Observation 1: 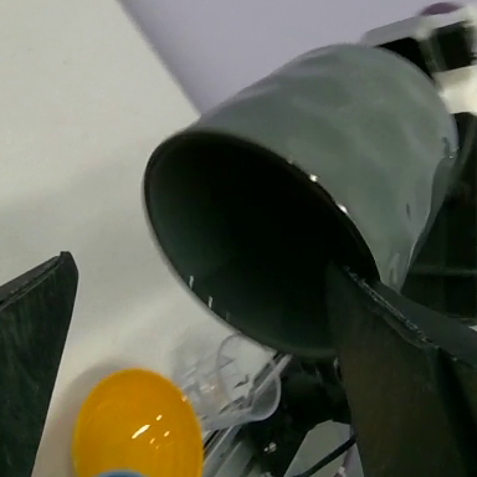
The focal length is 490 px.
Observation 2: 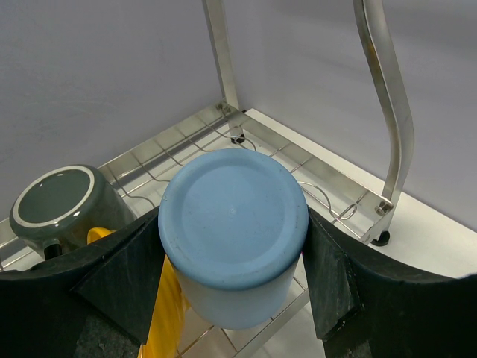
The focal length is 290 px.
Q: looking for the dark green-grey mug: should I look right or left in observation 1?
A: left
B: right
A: B
